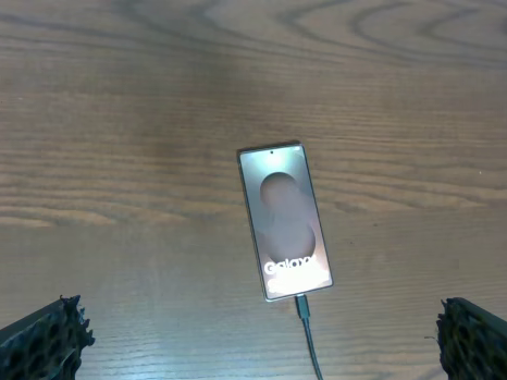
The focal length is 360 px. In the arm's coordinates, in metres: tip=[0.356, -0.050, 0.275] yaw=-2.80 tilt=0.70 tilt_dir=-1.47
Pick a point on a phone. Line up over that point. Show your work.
Phone: pixel (275, 175)
Going straight down, the gripper lands at: (197, 286)
Gap right in the image ~ 0.079 m
Gap up in the image ~ 0.120 m
Image right, in the arm's axes = (cos(yaw), sin(yaw)) = (cos(-2.80), sin(-2.80)) = (-0.942, -0.335)
Image up, in the arm's axes = (-sin(yaw), cos(yaw)) = (0.335, -0.942)
Move = gap right * image right + gap up * image up = 0.079 * (-0.942, -0.335) + 0.120 * (0.335, -0.942) = (-0.034, -0.140) m
New position = tip + move = (0.356, -0.050) + (-0.034, -0.140) = (0.322, -0.190) m
Length of the move = sqrt((-0.034)**2 + (-0.140)**2) = 0.144 m
Lined up before the move (within 0.02 m)? 0.144 >= 0.02, so no
